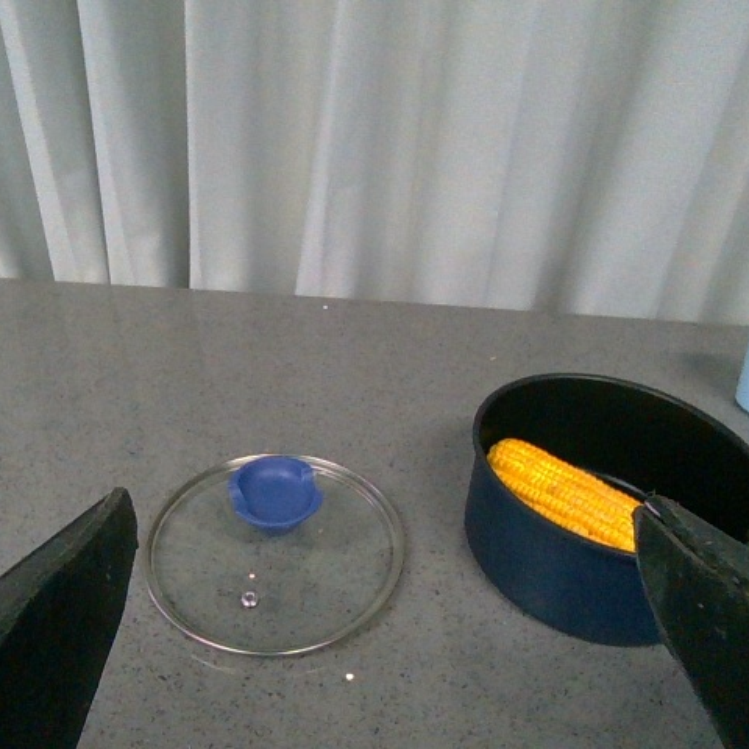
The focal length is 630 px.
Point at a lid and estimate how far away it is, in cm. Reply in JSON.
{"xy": [252, 592], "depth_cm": 37.9}
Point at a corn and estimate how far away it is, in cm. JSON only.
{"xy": [557, 490], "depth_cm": 38.6}
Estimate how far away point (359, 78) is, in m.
0.608
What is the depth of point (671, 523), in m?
0.090
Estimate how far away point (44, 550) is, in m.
0.083
